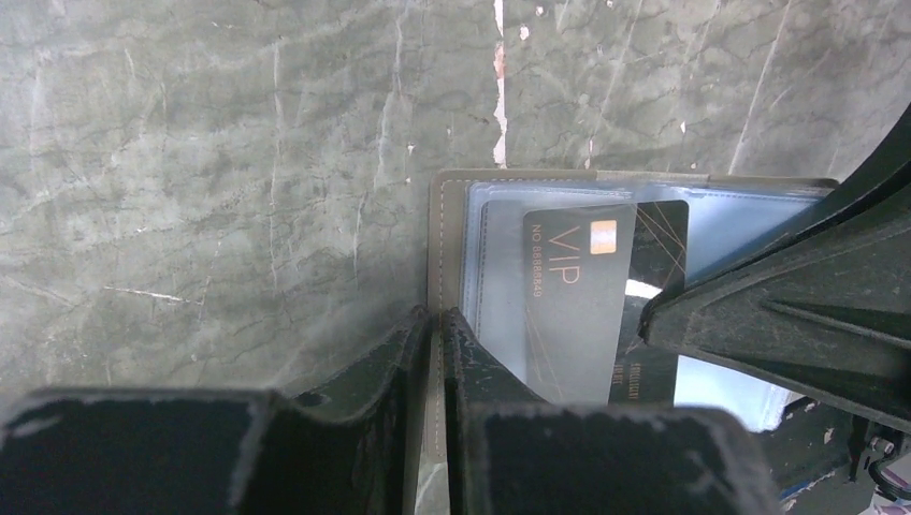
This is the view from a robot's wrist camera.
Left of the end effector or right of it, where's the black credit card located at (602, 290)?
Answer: Right.
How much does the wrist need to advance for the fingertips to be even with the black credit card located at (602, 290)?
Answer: ~1.2 centimeters.
